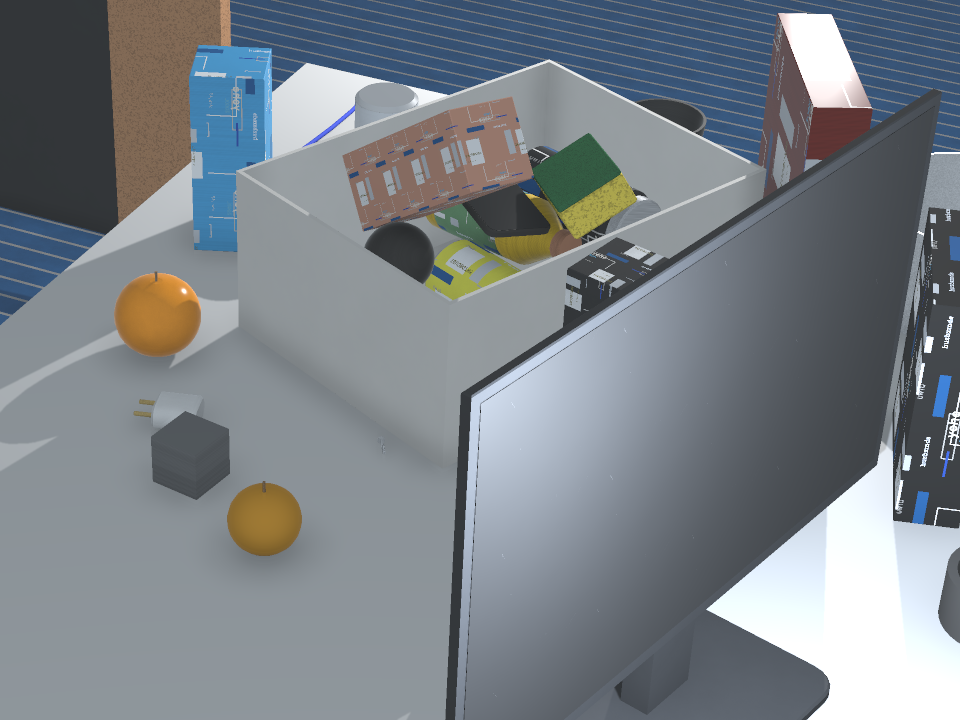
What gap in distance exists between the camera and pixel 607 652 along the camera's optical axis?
1562mm

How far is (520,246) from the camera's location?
83.11 inches

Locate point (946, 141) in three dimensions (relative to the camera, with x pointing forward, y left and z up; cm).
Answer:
(439.1, -92.6, 43.4)

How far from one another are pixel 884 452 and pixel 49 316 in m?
0.805

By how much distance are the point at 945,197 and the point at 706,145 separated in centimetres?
30.3

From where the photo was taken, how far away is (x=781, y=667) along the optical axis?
1.738 m

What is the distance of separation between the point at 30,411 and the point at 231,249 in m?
0.336

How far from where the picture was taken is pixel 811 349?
1644mm

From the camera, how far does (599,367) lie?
1392 millimetres

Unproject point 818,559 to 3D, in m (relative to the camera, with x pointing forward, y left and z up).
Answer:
(1.873, -0.286, -0.169)

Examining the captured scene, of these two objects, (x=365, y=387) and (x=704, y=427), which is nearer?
(x=704, y=427)

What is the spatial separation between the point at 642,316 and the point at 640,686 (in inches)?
15.04

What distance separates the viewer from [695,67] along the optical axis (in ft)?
15.178

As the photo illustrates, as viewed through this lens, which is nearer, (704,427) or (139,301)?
(704,427)

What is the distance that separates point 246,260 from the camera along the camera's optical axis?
2.088 metres

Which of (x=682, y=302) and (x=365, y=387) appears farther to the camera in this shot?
(x=365, y=387)

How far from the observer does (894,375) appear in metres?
2.119
